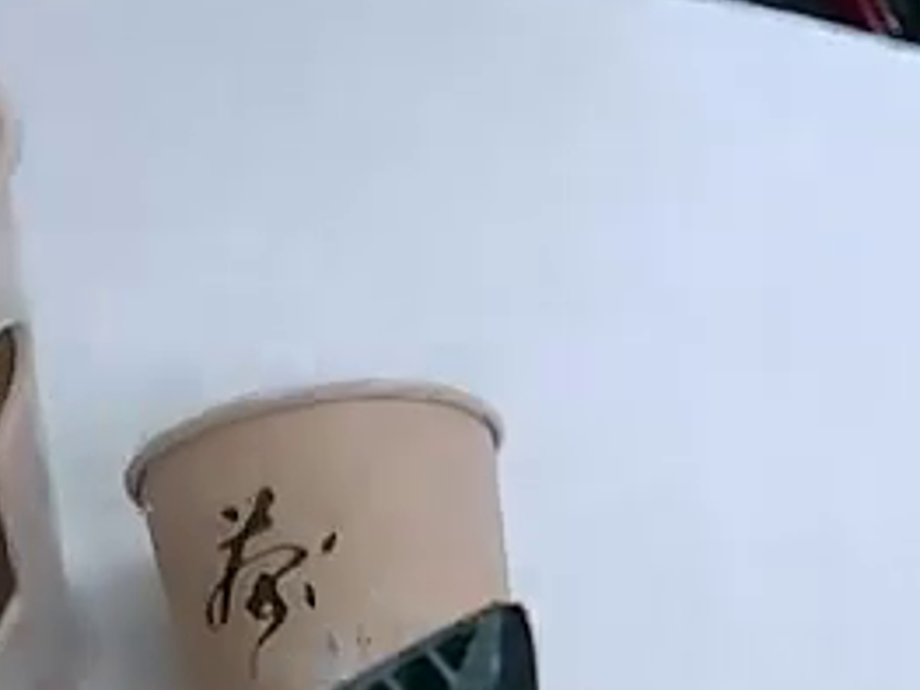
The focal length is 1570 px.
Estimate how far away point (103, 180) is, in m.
0.39
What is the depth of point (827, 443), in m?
0.39
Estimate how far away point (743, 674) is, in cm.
35.3
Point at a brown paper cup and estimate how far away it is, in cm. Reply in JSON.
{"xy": [327, 520], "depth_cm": 26.2}
